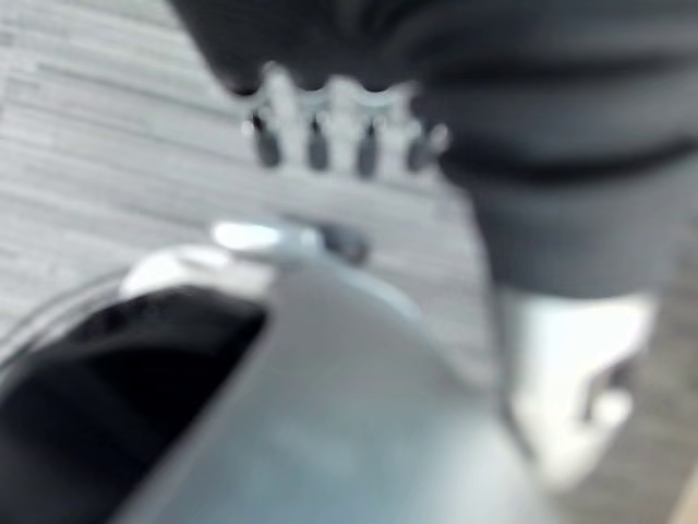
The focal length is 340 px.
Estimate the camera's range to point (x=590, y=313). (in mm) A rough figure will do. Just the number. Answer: 128
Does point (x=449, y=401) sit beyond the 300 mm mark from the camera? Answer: no
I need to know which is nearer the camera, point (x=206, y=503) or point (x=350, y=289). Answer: point (x=206, y=503)
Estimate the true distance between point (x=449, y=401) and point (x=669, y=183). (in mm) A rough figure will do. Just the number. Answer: 97
